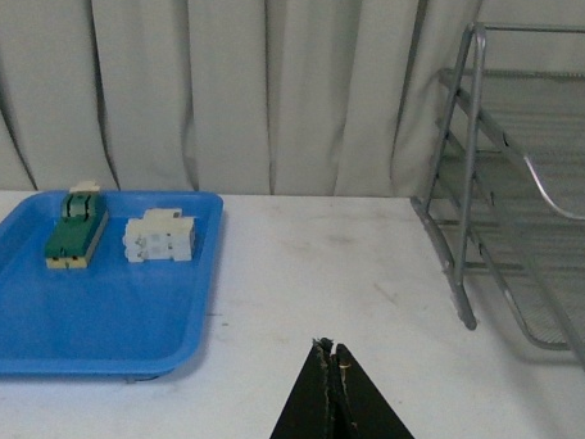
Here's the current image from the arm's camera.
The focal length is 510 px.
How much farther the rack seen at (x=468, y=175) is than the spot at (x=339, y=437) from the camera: 16.8 inches.
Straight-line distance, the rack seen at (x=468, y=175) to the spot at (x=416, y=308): 5.8 inches.
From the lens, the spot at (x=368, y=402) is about 3.1 inches away.
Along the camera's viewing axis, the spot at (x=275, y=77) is 25.8 inches out.
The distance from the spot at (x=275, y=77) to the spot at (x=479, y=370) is 16.4 inches.
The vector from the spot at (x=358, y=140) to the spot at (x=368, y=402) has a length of 24.8 inches.
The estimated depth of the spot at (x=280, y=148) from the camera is 27.7 inches.
